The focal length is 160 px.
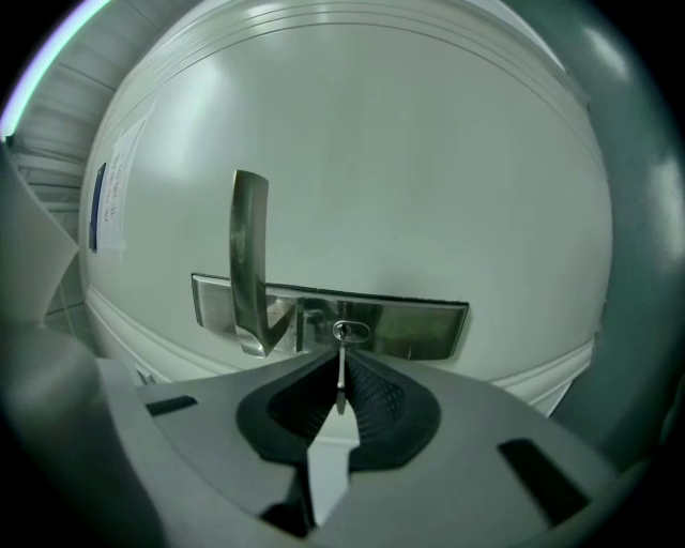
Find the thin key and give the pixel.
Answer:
(340, 389)

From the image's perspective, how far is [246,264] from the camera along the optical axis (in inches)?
3.59

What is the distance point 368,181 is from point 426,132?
90mm

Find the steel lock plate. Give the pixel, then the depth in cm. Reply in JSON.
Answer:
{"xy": [420, 329], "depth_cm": 15.1}

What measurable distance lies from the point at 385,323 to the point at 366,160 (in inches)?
6.29

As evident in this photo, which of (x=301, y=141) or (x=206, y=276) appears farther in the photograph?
(x=206, y=276)

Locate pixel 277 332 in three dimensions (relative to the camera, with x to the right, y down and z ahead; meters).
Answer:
(-0.060, 0.058, 0.138)

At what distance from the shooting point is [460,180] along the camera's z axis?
133 millimetres

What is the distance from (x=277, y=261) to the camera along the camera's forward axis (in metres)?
0.153

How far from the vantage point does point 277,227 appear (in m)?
0.148

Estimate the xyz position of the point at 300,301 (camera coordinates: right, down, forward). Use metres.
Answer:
(-0.040, 0.030, 0.149)

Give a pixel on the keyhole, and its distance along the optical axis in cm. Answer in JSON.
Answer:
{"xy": [345, 331], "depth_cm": 15.2}

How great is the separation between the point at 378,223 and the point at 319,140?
0.102 metres

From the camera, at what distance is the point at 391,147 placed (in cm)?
13.2

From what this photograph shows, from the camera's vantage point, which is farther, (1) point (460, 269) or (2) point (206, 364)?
(2) point (206, 364)

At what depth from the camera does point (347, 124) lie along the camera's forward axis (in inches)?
5.10

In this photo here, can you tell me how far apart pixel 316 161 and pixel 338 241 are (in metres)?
0.082

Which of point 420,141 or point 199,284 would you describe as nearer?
point 420,141

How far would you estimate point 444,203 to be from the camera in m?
0.139

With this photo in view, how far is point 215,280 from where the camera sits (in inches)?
6.16
